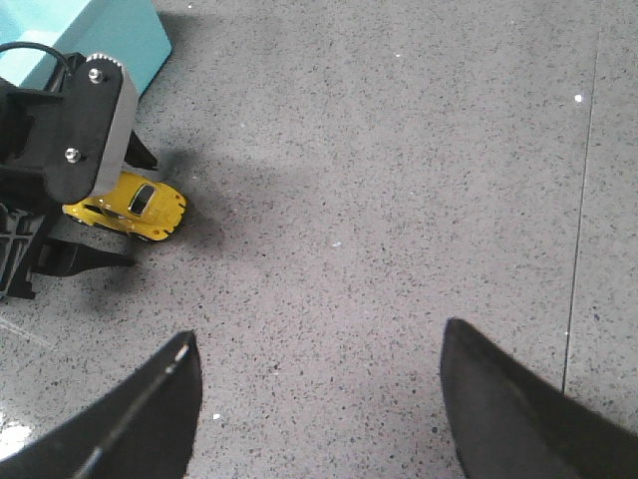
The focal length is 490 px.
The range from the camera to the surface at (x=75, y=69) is 10in.
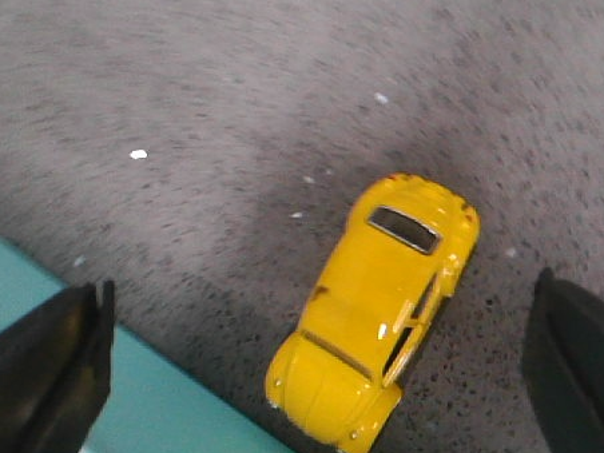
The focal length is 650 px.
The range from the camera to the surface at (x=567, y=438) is 4in.
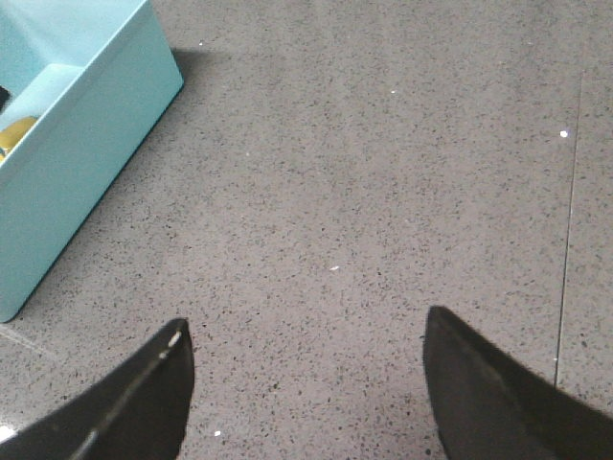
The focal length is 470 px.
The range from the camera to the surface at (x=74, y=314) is 15in.
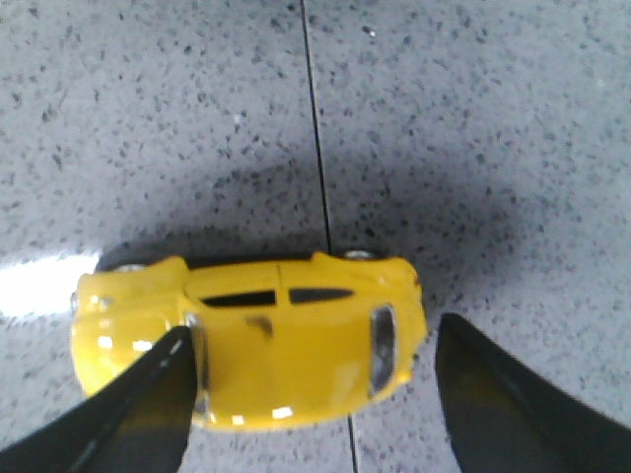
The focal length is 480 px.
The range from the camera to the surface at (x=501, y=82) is 6in.
